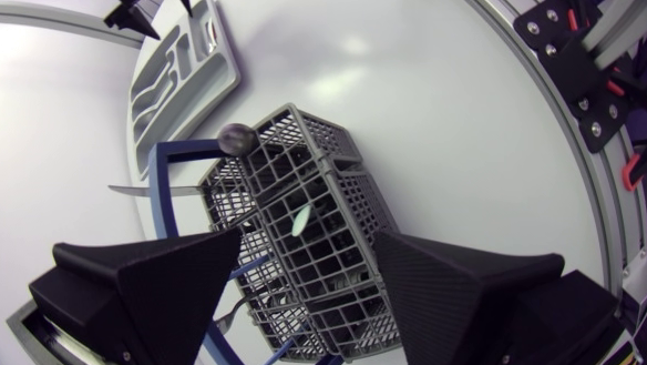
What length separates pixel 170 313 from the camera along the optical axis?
5.2 centimetres

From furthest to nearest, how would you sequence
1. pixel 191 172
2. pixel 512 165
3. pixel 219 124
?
pixel 191 172 → pixel 219 124 → pixel 512 165

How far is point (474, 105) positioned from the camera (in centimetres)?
25.8

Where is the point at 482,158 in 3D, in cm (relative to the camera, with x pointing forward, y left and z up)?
(25.8, -19.1, 2.7)

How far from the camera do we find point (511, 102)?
0.767 feet

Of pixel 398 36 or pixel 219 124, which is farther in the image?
pixel 219 124

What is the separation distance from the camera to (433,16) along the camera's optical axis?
267 mm

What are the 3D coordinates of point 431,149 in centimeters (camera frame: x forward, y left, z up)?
(28.7, -13.3, 4.0)

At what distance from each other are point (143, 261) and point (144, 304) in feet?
0.036

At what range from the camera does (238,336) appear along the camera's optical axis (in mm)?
426

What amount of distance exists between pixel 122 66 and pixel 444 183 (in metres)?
1.041

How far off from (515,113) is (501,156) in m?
0.058

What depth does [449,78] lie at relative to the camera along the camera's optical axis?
26.9cm

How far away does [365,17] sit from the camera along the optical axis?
31.2cm

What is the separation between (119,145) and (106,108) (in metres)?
0.157

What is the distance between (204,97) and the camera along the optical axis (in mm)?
456

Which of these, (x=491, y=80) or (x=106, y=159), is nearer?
(x=491, y=80)

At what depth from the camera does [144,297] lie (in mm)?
43

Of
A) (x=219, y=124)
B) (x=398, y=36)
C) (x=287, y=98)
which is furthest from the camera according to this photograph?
(x=219, y=124)

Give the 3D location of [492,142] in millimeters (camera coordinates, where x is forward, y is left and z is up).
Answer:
(251, -204, 45)

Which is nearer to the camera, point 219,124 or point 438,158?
point 438,158

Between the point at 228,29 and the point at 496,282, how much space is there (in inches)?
22.90

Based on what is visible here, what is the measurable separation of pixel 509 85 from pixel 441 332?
12.32 inches
